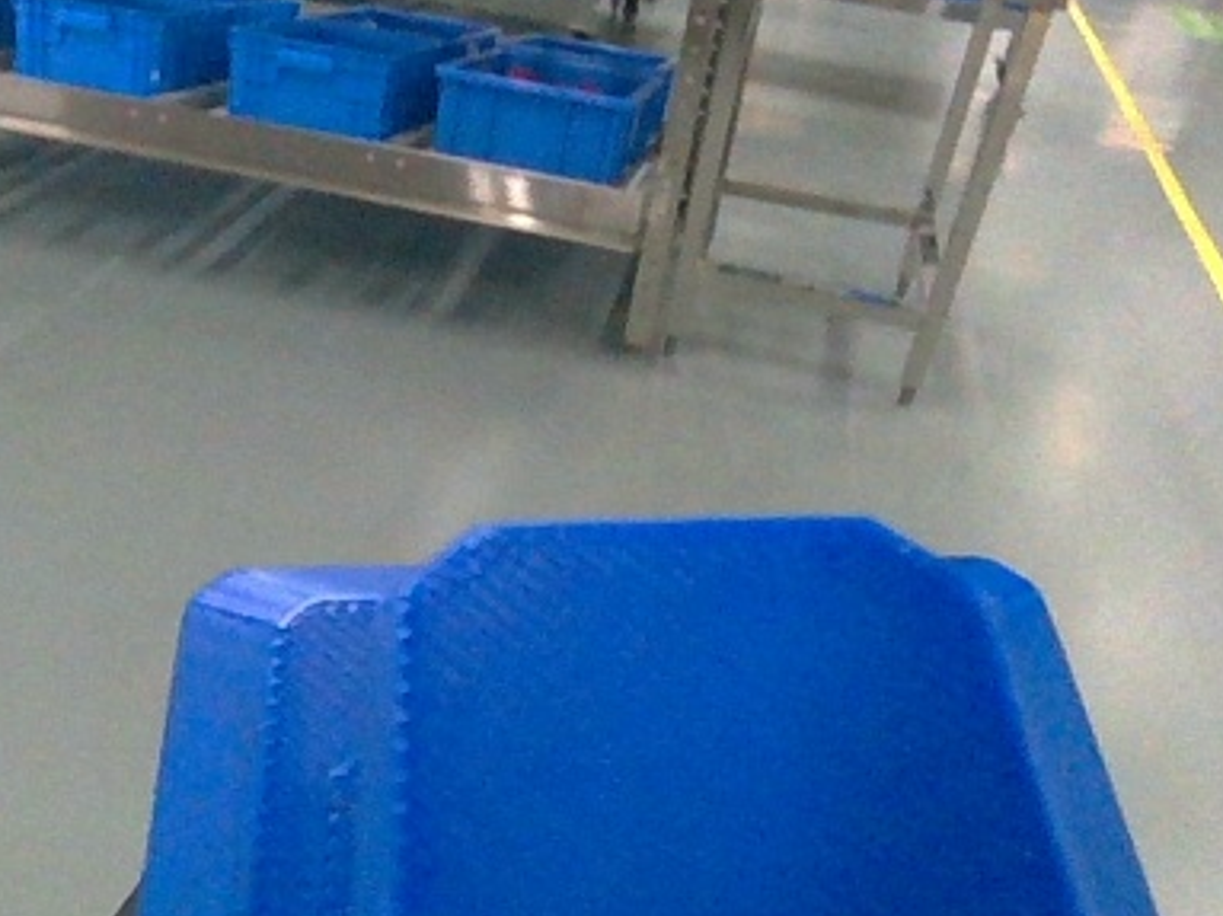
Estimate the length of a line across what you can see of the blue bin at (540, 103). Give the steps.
Physical span ≈ 41.2 cm
Endpoints: (442, 86), (659, 124)
Span in pixels = √((659 - 442)² + (124 - 86)²) = 220 px
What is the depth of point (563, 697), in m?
0.065
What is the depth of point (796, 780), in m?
0.063
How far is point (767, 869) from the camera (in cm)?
6.2
